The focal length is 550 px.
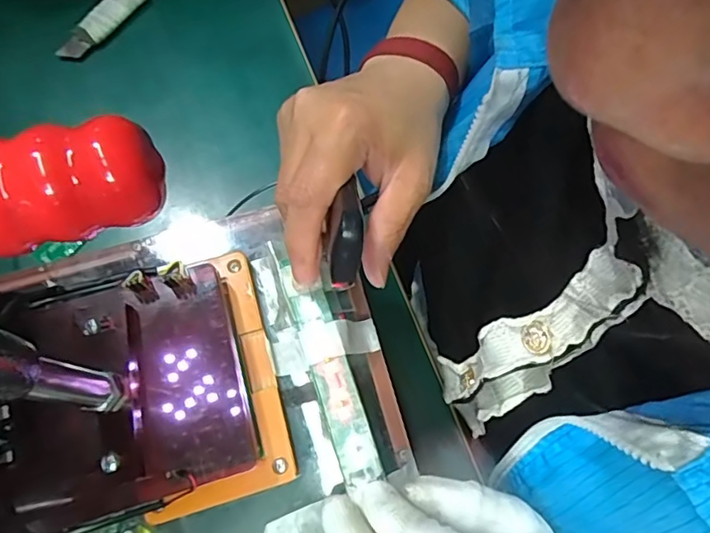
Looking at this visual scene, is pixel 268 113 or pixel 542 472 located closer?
pixel 542 472

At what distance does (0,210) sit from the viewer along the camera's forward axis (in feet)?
0.301

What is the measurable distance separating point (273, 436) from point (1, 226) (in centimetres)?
21.1

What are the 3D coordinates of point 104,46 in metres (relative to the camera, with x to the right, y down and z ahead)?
(-0.204, -0.180, 0.457)

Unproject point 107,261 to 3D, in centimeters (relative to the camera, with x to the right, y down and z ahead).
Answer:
(-14.1, -0.3, 32.3)

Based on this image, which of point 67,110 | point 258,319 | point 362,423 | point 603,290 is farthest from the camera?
point 67,110

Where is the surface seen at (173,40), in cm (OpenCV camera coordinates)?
(-14.8, -18.5, 45.6)

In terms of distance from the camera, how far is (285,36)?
49.2 centimetres

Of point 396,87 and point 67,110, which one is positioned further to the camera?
point 67,110

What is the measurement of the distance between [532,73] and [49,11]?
42.6 cm

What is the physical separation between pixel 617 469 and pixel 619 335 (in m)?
0.055

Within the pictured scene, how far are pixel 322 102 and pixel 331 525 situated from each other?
0.609ft

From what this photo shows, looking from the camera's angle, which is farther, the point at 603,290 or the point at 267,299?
the point at 267,299

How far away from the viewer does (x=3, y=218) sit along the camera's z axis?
3.62 inches

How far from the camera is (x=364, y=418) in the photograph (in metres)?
0.265

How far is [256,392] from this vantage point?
0.288m

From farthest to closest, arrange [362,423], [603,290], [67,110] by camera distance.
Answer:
1. [67,110]
2. [362,423]
3. [603,290]

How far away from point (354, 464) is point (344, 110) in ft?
0.531

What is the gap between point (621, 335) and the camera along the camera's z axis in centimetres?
23.1

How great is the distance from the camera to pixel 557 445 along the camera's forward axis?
25.9cm

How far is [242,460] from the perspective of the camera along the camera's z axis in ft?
0.904

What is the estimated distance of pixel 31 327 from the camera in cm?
26.8

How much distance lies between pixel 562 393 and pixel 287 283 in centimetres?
14.6
